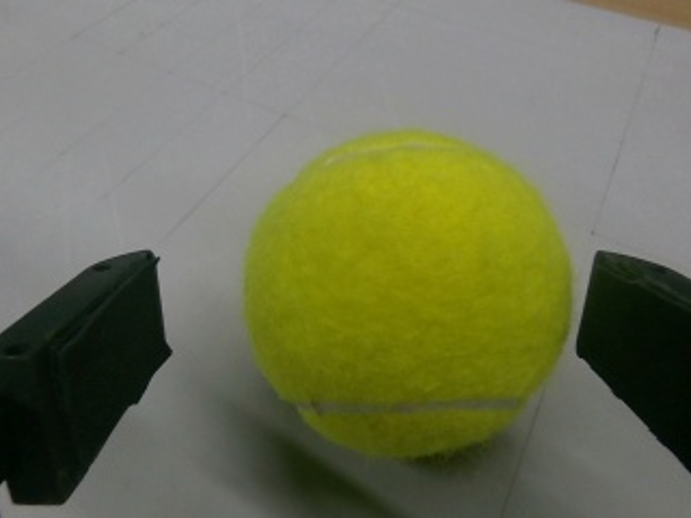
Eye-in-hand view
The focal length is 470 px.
Along the camera's viewing axis, the yellow tennis ball @ <407, 290> is 71 millimeters out.
Along the camera's viewing axis, pixel <275, 367> is 85 millimeters out.
Along the camera's viewing axis, pixel <63, 339> is 63 millimeters out.
Along the camera's viewing axis, pixel <674, 460> is 116 millimeters out.
Along the camera's viewing axis, pixel <139, 145> is 174 millimeters out.
Along the camera's viewing axis, pixel <337, 50> is 214 millimeters out.
